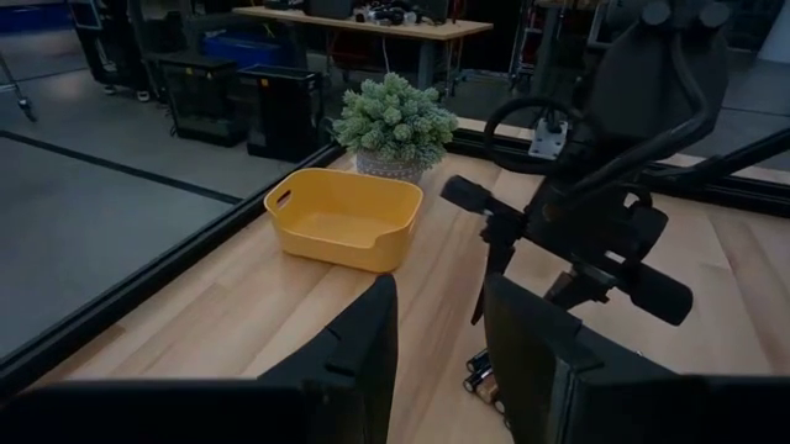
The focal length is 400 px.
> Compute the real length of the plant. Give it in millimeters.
140
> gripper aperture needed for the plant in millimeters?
98
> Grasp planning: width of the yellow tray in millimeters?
155
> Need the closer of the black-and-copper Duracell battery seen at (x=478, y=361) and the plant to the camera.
black-and-copper Duracell battery
